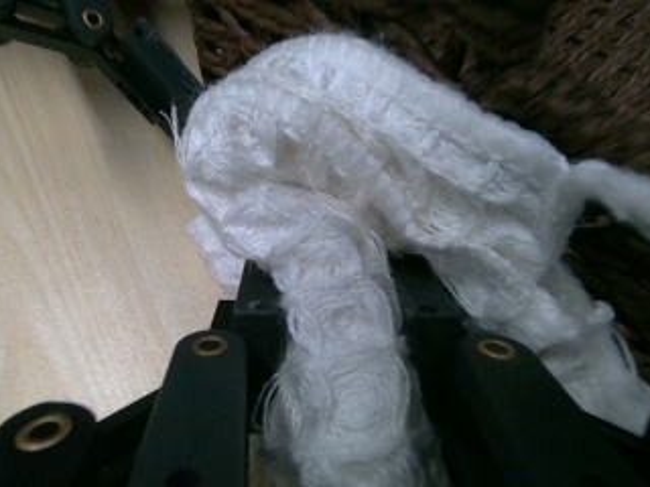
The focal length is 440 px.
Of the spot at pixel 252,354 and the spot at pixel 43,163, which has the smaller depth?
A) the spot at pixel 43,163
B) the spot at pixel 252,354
B)
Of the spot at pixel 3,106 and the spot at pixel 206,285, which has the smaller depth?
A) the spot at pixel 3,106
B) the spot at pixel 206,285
B)
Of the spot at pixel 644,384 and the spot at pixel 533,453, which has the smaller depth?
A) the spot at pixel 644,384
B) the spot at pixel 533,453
B)
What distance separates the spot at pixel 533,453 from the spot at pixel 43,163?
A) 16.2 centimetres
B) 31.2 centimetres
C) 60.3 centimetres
A)
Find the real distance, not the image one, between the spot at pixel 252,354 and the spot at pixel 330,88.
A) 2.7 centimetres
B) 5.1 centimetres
B)
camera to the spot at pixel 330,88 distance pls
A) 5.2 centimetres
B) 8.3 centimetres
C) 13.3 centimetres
B)
